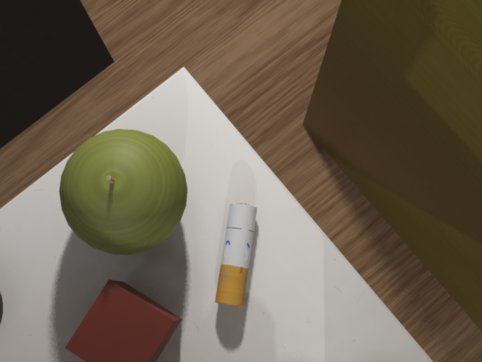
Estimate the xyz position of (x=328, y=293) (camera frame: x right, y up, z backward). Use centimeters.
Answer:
(5.8, -7.4, -42.3)

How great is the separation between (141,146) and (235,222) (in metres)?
0.082

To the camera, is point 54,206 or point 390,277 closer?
point 54,206

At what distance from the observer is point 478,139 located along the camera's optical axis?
582 millimetres

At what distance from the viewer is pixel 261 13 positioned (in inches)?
43.49

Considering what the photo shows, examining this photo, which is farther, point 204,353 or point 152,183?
point 204,353

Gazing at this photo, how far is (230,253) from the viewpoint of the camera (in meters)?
0.410

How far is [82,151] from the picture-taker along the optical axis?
37.8cm

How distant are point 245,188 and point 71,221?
120 millimetres

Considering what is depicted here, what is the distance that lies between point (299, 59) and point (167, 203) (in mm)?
760

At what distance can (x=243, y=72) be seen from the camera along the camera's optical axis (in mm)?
1086

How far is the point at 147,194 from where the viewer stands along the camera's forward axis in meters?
0.367

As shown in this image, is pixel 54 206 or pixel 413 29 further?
pixel 413 29

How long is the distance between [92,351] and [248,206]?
131 mm

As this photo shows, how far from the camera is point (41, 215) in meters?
0.434

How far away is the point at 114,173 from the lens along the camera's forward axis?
14.38 inches

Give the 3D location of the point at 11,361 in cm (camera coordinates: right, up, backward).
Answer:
(-14.9, -11.7, -41.7)

